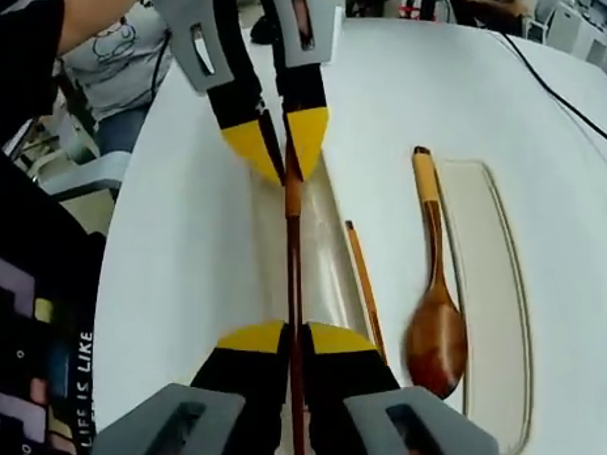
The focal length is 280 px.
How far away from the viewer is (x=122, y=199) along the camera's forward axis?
20.5cm

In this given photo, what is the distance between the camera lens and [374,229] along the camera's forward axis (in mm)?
179

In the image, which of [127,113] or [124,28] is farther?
[127,113]

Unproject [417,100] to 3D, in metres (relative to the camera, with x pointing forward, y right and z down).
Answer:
(0.239, 0.116, -0.125)

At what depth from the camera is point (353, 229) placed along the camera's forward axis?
17.9 centimetres

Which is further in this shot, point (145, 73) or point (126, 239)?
point (145, 73)

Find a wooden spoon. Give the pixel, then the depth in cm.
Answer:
(436, 309), 14.3 cm

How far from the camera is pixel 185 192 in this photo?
0.203 metres

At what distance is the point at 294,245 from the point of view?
154 millimetres

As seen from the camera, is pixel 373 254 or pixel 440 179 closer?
pixel 373 254

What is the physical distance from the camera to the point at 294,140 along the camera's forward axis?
0.440ft

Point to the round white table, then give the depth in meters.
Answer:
(406, 81), 0.254 meters

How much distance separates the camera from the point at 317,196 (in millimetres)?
193

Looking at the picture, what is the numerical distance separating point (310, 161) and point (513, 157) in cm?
20.5

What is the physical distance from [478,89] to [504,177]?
0.445 feet

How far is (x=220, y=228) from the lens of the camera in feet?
0.610

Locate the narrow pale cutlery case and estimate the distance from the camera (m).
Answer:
(330,264), 0.170 m

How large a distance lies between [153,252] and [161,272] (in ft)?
0.058

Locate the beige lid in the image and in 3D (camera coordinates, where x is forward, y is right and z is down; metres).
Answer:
(495, 303), at (0.146, 0.126, 0.054)

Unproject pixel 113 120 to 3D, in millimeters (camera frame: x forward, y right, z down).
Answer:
(526, -473, -251)

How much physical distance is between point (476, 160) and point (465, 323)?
0.139 m
